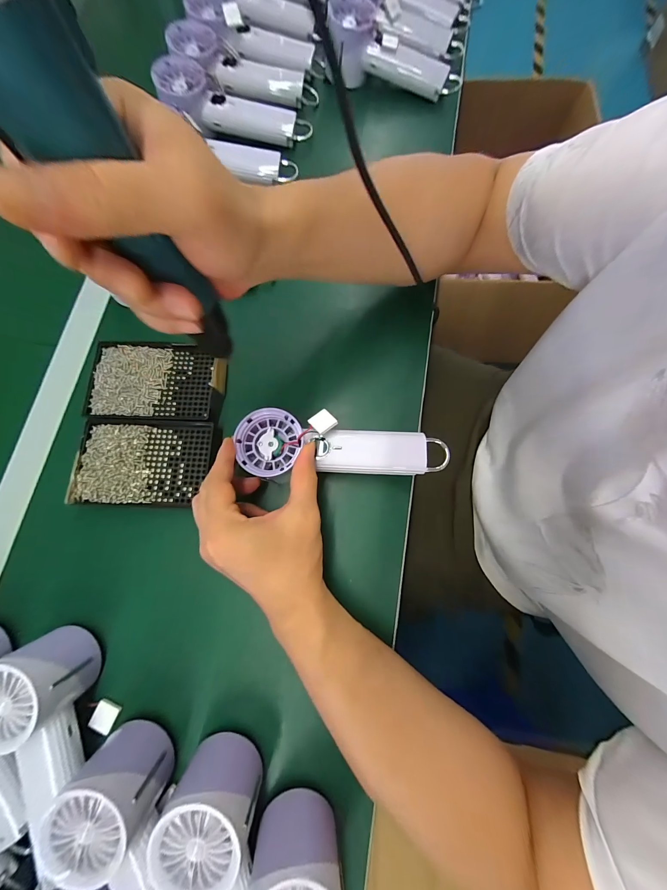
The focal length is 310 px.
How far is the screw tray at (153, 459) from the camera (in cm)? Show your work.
Edges: (73, 464), (211, 465)
Real size ≈ 14.1 cm
Apparent size = √((211 − 73)² + (465 − 464)²) = 138 px
Distance = focal length × real size / apparent size = 310 × 14.1 / 138 = 31.7 cm
